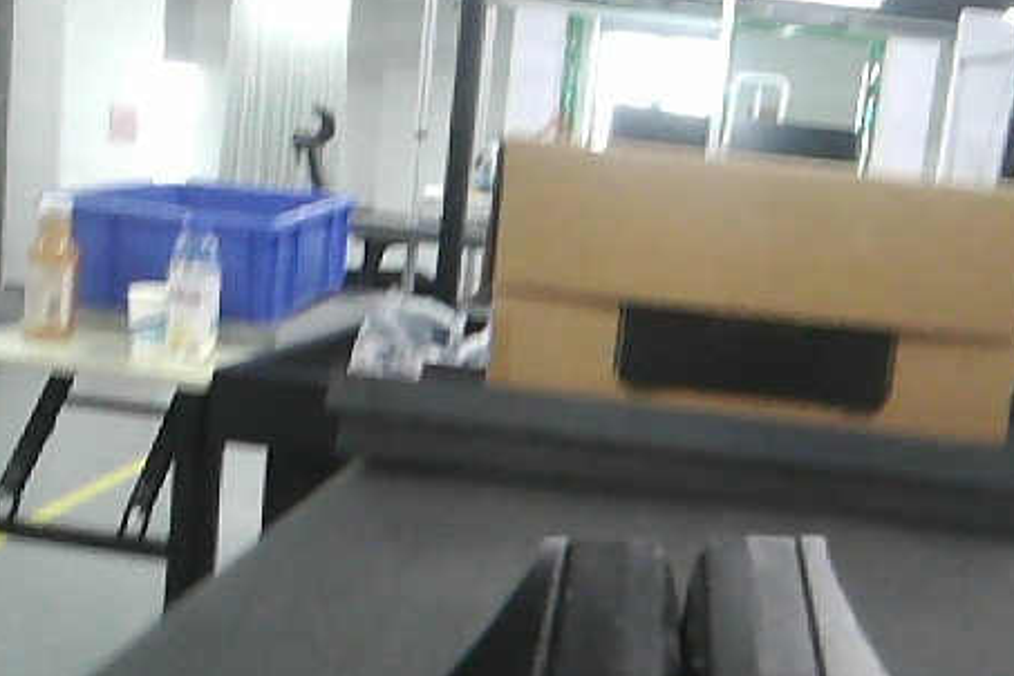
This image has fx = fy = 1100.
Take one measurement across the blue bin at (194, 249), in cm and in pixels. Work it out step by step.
Physical size ~ 42.3 cm
Endpoints: (77, 239), (345, 262)
Size in the image = sqrt((345 - 77)**2 + (262 - 239)**2) = 269 px
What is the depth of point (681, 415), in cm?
93.5
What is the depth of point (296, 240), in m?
1.64
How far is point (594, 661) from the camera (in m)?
0.09
